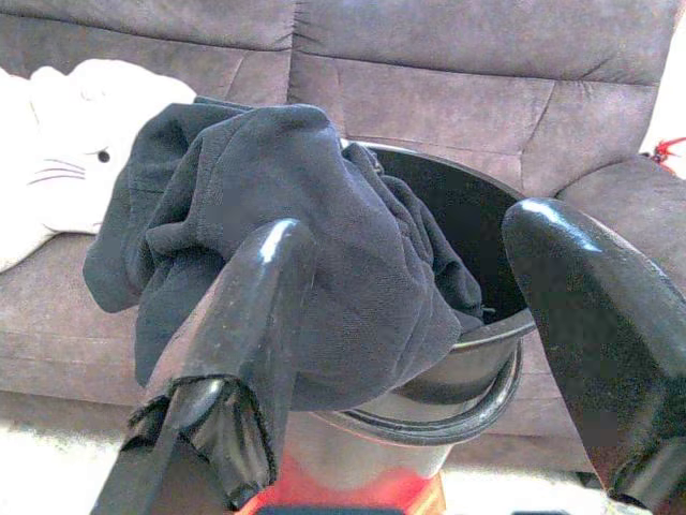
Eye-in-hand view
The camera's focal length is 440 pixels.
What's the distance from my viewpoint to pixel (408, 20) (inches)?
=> 37.9
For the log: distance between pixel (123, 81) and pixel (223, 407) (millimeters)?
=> 905
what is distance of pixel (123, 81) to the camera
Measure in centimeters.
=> 79.9
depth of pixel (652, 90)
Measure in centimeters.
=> 101.2
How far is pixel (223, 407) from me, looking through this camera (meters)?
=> 0.057
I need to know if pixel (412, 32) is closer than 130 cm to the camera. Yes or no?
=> yes
